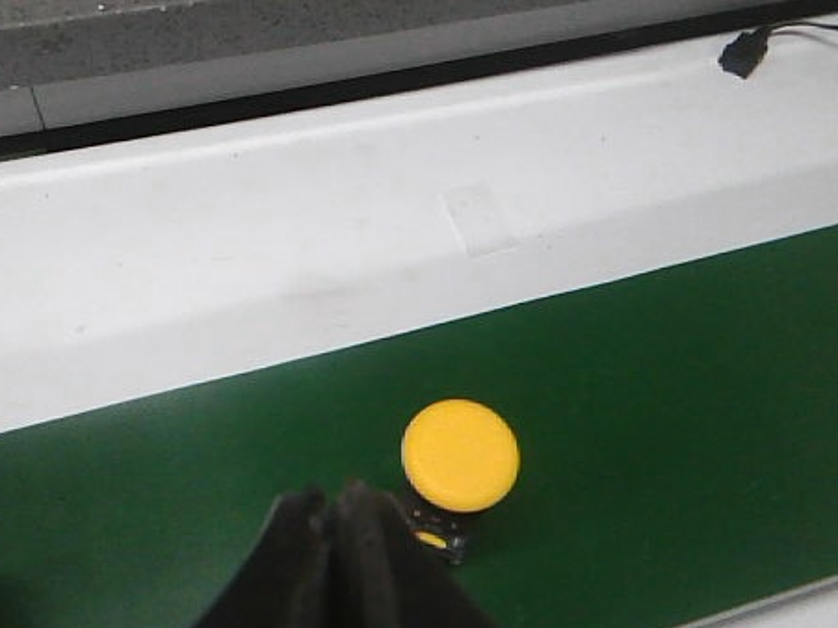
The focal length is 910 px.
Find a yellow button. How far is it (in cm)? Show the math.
Pixel: (461, 456)
Edges: (402, 456), (519, 456)
Size in pixels = 519 - 402 = 117 px
Actual size ~ 3.8 cm
Depth = focal length * actual size / size in pixels = 910 * 3.8 / 117 = 29.6 cm
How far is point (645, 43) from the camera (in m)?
0.57
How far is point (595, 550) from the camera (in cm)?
35.3
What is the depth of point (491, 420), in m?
0.31
